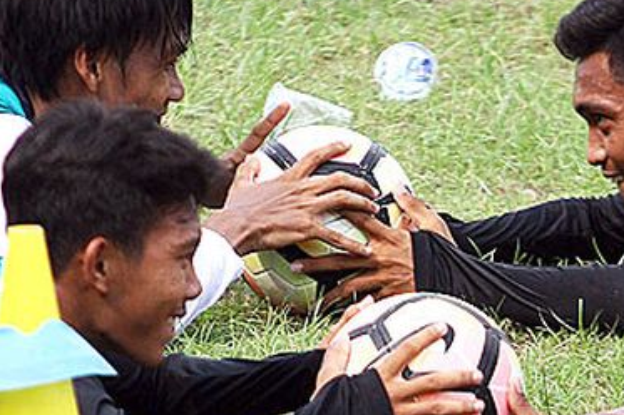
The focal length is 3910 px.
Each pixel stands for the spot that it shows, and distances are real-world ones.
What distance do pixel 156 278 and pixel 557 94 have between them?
33.3 ft

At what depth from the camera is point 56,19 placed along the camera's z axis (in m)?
12.5

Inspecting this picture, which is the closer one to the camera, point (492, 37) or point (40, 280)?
point (40, 280)

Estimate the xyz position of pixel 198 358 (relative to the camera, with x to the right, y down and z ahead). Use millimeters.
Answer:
(-332, 442, 11447)

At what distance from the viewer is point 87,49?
12595 mm

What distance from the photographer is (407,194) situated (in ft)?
46.4

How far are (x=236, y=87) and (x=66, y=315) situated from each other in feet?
32.9

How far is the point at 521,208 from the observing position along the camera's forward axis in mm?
17139

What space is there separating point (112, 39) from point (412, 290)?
154 centimetres

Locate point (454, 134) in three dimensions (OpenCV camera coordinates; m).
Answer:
(0.68, -0.35, 18.68)

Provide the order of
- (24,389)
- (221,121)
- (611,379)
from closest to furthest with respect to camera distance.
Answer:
(24,389)
(611,379)
(221,121)

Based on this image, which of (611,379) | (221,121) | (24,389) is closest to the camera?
(24,389)

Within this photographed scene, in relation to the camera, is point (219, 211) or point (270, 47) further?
point (270, 47)

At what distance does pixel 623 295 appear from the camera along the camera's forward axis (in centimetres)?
1360

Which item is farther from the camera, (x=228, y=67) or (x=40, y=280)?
(x=228, y=67)

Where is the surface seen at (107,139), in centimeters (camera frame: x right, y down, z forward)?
(-50, -17, 964)

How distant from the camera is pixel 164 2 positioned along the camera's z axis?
12.8 meters

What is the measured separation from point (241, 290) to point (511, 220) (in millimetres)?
1284

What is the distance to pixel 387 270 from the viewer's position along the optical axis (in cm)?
1354

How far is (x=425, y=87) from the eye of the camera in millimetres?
20048

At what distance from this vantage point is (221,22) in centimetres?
2141

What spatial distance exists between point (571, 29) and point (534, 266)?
88 cm

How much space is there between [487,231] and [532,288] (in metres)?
1.60
